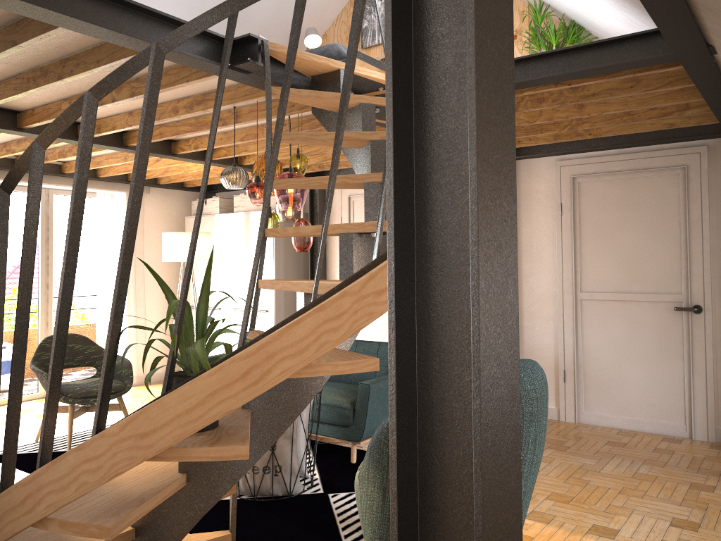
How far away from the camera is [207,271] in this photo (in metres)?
1.98

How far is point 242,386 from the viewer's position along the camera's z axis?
177 centimetres

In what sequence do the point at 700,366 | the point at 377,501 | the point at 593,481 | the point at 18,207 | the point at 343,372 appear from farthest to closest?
the point at 18,207 > the point at 700,366 > the point at 593,481 > the point at 377,501 > the point at 343,372

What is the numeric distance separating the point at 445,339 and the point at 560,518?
10.0 ft

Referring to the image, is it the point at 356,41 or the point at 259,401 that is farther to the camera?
the point at 259,401

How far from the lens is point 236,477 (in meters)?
2.24

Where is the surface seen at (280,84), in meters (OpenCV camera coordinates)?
(-0.42, -0.85, 3.31)

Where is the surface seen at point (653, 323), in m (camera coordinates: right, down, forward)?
(2.40, 0.65, 5.10)

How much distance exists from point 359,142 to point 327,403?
2204 millimetres

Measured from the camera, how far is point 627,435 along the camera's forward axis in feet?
16.5

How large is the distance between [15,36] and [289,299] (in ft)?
14.9

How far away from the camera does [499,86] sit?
0.86 meters

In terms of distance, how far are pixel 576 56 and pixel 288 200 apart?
190cm

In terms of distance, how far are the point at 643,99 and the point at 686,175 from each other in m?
1.31

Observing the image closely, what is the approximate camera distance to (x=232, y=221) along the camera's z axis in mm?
7198

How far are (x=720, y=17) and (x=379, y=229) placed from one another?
151cm

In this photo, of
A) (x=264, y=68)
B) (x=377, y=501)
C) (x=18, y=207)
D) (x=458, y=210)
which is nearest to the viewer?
(x=458, y=210)

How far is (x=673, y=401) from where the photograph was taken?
5.00 meters

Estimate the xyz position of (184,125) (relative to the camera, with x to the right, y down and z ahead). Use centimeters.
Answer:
(-131, -88, 465)

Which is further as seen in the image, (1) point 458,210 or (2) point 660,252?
(2) point 660,252

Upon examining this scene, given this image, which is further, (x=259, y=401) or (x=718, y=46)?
(x=718, y=46)

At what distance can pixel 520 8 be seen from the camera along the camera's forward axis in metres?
5.77

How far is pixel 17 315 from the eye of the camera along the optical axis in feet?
6.57
